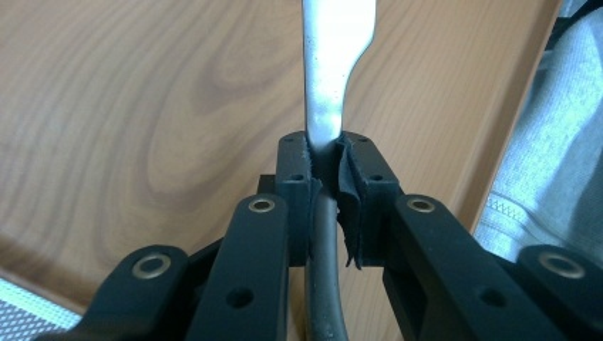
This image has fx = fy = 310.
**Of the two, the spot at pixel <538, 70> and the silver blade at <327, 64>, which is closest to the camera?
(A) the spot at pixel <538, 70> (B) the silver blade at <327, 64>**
B

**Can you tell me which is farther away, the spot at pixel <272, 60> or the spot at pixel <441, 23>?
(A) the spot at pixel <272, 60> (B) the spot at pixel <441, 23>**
B

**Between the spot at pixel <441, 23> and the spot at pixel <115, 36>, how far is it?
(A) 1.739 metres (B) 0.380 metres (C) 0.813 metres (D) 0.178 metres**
D

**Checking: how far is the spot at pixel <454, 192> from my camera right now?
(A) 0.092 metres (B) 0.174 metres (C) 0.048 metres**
B

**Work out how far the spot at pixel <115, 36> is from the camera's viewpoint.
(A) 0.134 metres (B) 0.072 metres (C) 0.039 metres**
A

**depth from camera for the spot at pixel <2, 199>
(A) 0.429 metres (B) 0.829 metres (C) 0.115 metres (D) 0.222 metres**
C

